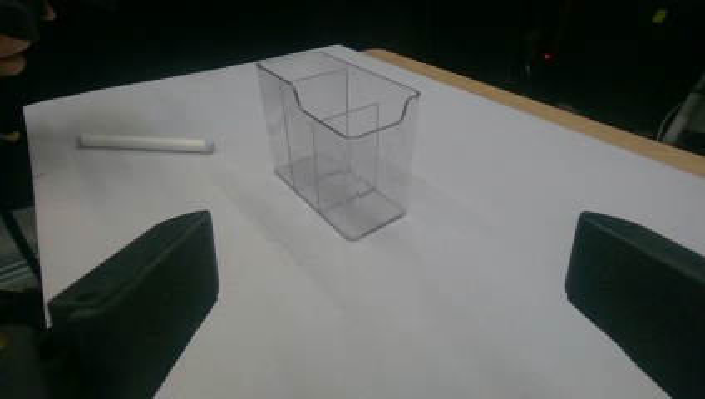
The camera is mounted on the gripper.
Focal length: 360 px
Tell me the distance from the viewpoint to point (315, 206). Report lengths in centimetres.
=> around 29 cm
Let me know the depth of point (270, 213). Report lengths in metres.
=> around 0.29 m
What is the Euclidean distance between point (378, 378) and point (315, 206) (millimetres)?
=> around 145 mm
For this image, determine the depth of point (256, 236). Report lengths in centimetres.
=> around 27 cm
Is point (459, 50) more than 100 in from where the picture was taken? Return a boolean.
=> false
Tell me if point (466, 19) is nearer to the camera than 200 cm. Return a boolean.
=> true
